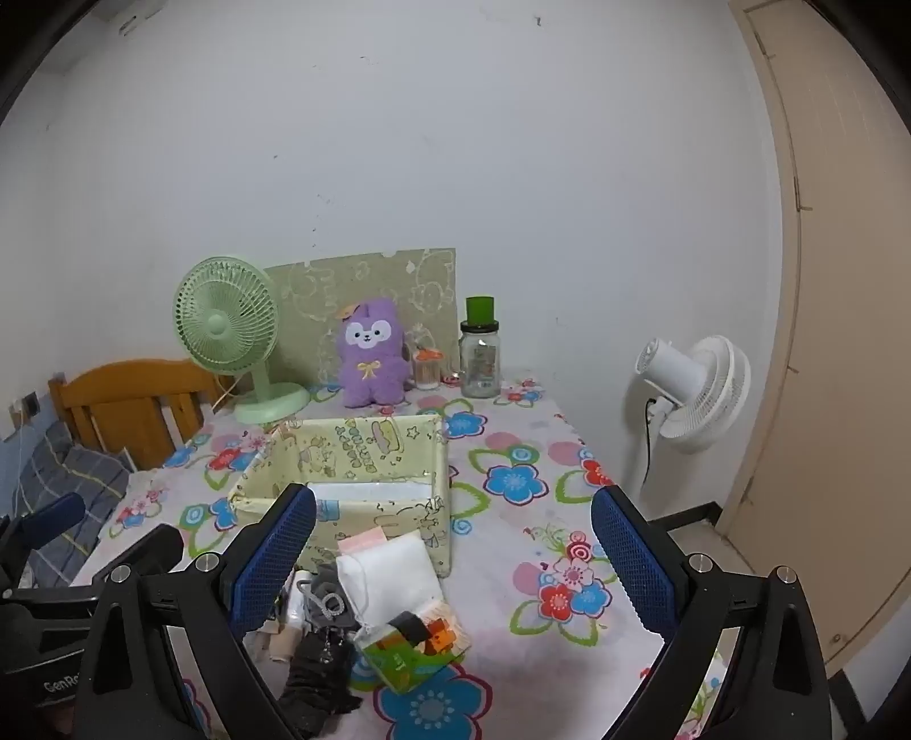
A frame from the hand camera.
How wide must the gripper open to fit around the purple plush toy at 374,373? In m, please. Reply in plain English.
For the purple plush toy at 374,373, the width is 0.125 m.
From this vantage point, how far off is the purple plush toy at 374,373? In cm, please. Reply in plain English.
The purple plush toy at 374,373 appears at a camera distance of 63.6 cm.
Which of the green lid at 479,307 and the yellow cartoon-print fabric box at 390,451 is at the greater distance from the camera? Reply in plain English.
Of the green lid at 479,307 and the yellow cartoon-print fabric box at 390,451, the more remote from the camera is the green lid.
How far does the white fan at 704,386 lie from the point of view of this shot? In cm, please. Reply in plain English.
The z-distance from the camera to the white fan at 704,386 is 62.1 cm.
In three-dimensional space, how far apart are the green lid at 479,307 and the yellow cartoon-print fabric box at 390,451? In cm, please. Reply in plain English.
The real-world distance between the green lid at 479,307 and the yellow cartoon-print fabric box at 390,451 is approximately 32.5 cm.
